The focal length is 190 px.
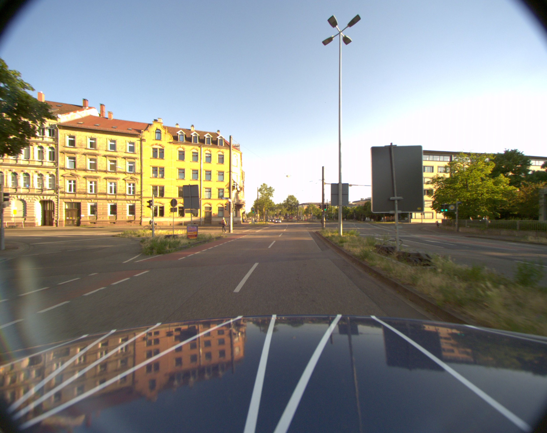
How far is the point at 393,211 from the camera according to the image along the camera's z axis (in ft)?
18.6

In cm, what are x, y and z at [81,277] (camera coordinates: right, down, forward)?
(-594, 180, 591)

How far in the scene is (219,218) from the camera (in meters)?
37.4

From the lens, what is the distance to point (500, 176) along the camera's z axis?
86.4ft

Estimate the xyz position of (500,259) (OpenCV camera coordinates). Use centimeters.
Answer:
(915, 167, 778)

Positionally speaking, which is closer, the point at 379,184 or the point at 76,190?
the point at 379,184

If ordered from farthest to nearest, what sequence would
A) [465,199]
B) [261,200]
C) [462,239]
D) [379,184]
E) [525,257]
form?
[261,200], [465,199], [462,239], [525,257], [379,184]

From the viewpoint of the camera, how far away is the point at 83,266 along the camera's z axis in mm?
7375

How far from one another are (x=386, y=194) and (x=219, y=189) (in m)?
35.1

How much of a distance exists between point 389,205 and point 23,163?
47588mm

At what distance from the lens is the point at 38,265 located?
309 inches

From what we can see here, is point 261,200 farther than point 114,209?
Yes

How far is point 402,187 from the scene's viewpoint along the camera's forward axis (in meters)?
5.65

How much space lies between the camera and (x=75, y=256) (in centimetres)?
933

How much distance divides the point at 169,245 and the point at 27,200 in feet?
121

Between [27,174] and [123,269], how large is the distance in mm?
39808

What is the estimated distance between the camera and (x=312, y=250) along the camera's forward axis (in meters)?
9.99

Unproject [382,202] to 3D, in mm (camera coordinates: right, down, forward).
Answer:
(3176, -479, 5667)

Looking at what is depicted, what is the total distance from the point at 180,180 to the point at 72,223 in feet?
57.4

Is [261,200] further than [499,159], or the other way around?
[261,200]

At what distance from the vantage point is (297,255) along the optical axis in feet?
28.3

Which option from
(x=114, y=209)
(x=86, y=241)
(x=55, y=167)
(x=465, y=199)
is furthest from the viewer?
(x=114, y=209)

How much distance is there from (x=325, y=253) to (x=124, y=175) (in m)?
37.5
